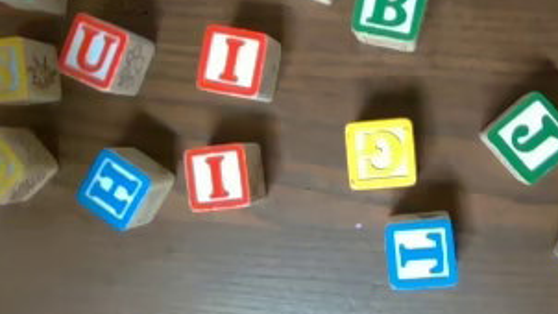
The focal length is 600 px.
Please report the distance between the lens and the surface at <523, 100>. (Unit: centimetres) About 25.1 cm.
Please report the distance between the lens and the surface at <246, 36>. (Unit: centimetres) About 28.1 cm.
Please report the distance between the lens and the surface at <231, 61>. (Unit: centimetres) About 28.3 cm.
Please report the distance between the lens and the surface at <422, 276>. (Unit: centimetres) About 26.4 cm.
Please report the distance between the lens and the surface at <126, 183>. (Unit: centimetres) About 29.8 cm.
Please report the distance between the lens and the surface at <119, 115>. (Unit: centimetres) About 33.1 cm.
